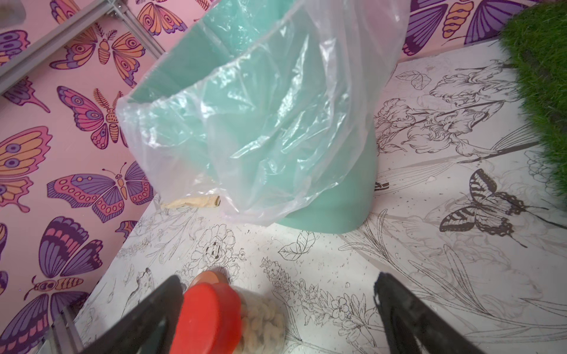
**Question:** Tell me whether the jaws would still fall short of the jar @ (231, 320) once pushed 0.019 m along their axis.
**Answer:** Yes.

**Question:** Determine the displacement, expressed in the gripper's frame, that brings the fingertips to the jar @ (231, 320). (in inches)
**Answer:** Measured from the fingertips in the gripper's frame, the jar @ (231, 320) lies 1.7 in to the left, 4.1 in down and 1.7 in forward.

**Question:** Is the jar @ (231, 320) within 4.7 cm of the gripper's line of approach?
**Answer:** No.

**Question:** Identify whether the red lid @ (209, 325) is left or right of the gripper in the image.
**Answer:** Left, as far as I can tell.

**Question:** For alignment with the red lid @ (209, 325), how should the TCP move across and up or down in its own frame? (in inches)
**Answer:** You'd move 2.4 in to the left and 3.9 in down.

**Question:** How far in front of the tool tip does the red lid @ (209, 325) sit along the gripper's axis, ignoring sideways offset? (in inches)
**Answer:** Something like 1.4 in.

